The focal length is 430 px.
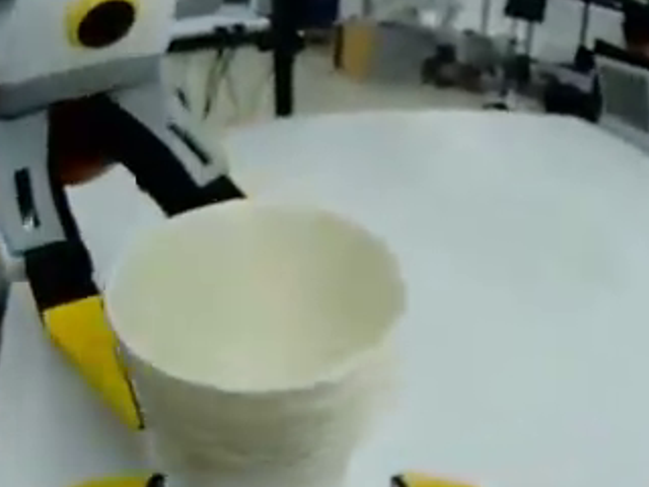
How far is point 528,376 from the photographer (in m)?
0.225

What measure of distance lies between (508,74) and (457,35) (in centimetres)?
95.9

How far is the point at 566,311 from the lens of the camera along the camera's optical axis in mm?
280

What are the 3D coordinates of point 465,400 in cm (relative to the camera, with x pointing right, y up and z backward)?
(7.7, -8.1, -20.8)

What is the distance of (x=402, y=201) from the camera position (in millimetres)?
406

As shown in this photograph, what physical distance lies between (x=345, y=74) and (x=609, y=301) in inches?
222.76

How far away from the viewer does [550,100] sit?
389.9 centimetres

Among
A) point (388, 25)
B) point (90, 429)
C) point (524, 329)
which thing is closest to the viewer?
point (90, 429)

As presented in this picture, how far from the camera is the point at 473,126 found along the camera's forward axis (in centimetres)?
70.3

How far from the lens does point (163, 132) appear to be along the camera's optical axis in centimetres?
16.9

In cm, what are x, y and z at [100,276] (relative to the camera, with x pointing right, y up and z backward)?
(-15.8, -2.1, -27.5)

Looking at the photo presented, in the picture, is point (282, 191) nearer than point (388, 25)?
Yes

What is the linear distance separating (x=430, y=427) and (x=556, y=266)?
0.216 m

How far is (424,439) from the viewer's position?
0.186 m

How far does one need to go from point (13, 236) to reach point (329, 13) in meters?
6.546

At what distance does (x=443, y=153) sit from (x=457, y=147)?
49 millimetres

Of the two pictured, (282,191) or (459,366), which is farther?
(282,191)

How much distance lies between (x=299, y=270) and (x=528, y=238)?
318 mm

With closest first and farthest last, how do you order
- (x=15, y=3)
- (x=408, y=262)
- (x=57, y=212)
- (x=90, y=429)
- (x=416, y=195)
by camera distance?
(x=15, y=3), (x=57, y=212), (x=90, y=429), (x=408, y=262), (x=416, y=195)

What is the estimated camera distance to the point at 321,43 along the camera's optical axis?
5948mm

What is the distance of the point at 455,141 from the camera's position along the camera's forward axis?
2.006 ft

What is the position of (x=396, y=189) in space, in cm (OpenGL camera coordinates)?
(7.3, 5.5, -43.0)

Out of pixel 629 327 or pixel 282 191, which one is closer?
pixel 629 327
